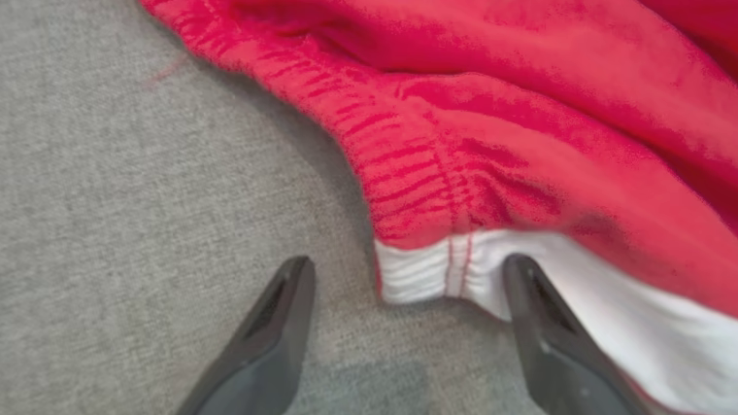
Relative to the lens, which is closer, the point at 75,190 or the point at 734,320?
the point at 734,320

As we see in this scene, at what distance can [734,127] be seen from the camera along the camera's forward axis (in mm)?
112

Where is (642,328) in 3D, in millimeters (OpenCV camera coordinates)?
(59, 26, 95)

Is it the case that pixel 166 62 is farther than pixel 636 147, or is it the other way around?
pixel 166 62

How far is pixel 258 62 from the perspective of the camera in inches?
4.70

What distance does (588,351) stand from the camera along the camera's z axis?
0.072m

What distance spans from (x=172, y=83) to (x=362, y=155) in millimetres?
65

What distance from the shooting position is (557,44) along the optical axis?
0.112m

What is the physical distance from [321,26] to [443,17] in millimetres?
31

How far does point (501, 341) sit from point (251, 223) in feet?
0.221

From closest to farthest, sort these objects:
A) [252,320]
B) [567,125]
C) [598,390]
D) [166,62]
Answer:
1. [598,390]
2. [252,320]
3. [567,125]
4. [166,62]

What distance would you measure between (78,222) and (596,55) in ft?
0.424

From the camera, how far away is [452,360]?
0.360 feet

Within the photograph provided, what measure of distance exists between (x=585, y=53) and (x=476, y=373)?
82 mm

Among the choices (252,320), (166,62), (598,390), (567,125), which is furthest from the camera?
(166,62)

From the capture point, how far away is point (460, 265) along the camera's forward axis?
98mm

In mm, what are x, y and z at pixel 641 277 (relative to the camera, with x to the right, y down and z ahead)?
(56, 14, 91)

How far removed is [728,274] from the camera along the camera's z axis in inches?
3.56

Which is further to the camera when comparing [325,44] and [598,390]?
[325,44]

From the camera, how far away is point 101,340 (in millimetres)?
105

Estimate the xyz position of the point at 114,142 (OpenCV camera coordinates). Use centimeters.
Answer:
(-6.2, -1.6, 12.3)

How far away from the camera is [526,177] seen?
90mm
